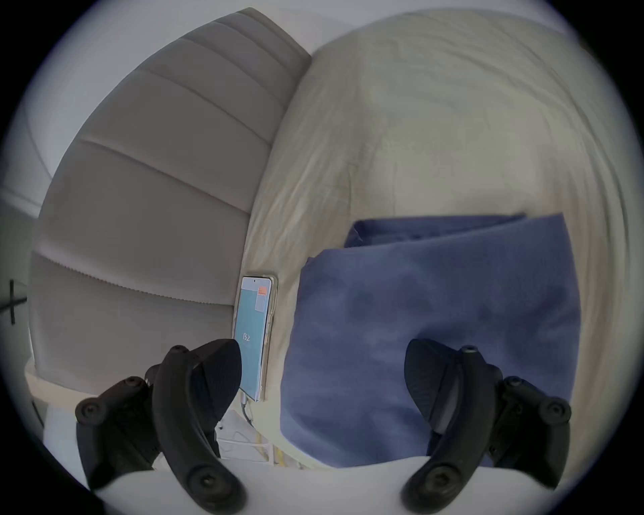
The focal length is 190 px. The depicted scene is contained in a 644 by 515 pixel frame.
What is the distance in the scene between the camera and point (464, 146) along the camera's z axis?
129 mm

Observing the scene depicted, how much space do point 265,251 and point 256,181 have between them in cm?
15.6

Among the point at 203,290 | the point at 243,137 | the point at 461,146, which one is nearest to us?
the point at 461,146

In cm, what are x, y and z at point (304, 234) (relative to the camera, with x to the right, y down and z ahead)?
(-2.2, -2.9, 22.5)

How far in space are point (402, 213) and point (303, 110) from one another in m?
0.335

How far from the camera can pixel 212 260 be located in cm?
25.7

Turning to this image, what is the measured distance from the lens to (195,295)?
231mm

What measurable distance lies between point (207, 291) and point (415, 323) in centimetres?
26.8

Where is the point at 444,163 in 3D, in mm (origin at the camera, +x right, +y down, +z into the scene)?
(115, -89, 141)

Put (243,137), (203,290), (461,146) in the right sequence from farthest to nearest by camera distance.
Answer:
(243,137) → (203,290) → (461,146)

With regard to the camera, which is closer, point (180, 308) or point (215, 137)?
point (180, 308)

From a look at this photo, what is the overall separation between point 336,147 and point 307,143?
7.0cm

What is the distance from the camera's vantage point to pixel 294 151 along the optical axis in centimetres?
28.8

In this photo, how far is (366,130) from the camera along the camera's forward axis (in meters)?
0.205

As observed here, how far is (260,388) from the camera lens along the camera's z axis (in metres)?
0.198

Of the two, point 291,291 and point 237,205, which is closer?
point 291,291

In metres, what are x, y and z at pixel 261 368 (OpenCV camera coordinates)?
(-0.076, 0.138, 0.206)

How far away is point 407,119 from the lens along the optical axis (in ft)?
0.567

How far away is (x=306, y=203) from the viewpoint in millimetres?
236

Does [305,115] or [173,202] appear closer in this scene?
[173,202]

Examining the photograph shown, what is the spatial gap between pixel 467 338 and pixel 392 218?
0.378 ft

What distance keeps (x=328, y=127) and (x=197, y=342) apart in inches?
14.96

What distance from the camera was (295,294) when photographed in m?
0.210
